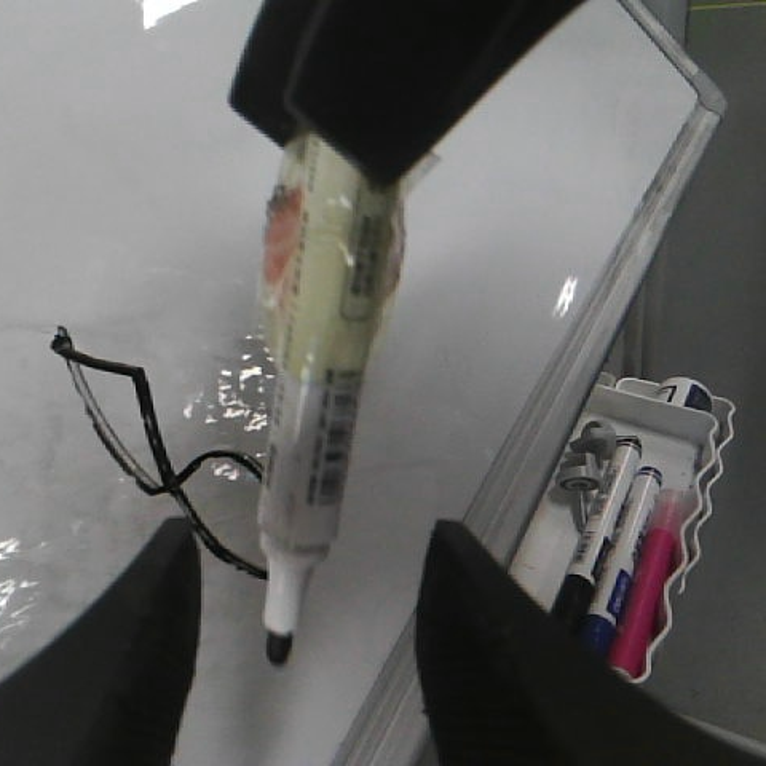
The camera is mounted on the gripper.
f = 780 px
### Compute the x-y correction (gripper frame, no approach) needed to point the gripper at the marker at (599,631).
It's 149 millimeters to the right and 201 millimeters down.

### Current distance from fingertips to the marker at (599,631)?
337 millimeters in a straight line.

